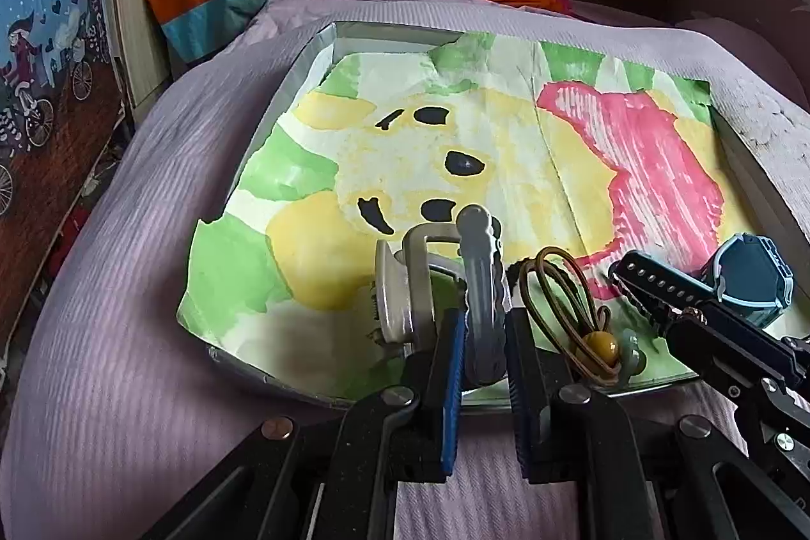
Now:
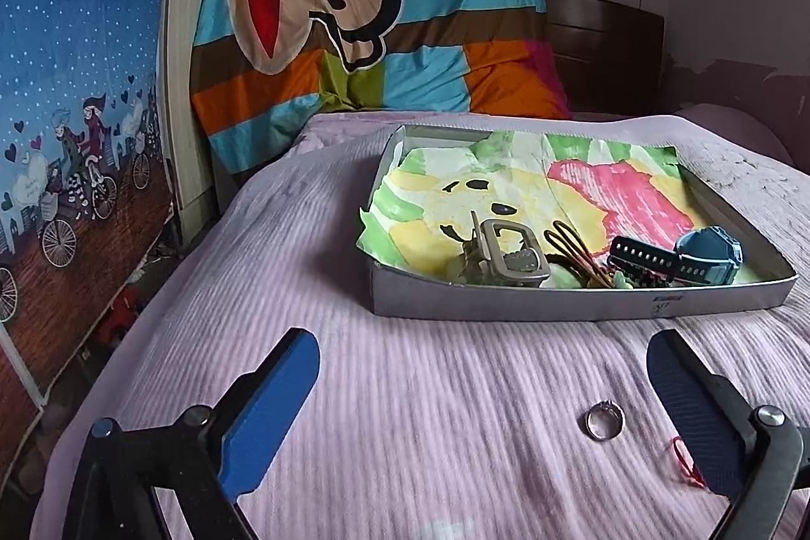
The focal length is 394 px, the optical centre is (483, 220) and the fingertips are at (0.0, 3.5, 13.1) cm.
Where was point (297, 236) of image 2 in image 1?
[146, 238]
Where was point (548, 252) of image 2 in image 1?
[523, 256]
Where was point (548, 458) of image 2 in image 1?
out of view
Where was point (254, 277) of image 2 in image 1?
[86, 329]
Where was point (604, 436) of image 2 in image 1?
out of view
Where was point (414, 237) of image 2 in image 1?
[310, 232]
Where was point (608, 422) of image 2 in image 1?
out of view
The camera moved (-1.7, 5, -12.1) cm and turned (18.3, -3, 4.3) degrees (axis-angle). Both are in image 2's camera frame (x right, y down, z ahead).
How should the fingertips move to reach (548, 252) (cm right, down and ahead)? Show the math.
Same point in image 1: (523, 256)
Lens distortion: small
Corrected for the turn = (523, 256) rotated by (-18.3, 3, -4.3) degrees = (556, 388)
Shift in y = 388 - 252 = 136 px
Pixels from centre = 388 - 220 = 168 px
Depth = (focal length * move down - pixels from centre * move ahead) / shift = (394 * 5 - 168 * (-12.1)) / 136 = (1970 - (-2032.8)) / 136 = 4002.8 / 136 = 29.4 cm
Right of the camera = (x - centre x) * depth / focal length = (548 - 483) * 29.4 / 394 = 4.9 cm
Down from the camera = (y - centre y) * depth / focal length = (252 - 220) * 29.4 / 394 = 2.4 cm
Offset = (right, down, depth) - fingertips = (4.9, 2.4, 29.4) - (0.0, 3.5, 13.1) = (4.9, -1.1, 16.3) cm
Between the fingers? no
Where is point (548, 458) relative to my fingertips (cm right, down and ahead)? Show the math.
Same point in image 1: out of view, so can't triangulate
Estimated depth ≈ 15.0 cm
Right of the camera ≈ 2.9 cm
Down from the camera ≈ 10.5 cm
Offset = (right, down, depth) - fingertips = (2.9, 10.5, 15.0) - (0.0, 3.5, 13.1) = (2.9, 7.0, 1.9) cm
Between the fingers? no
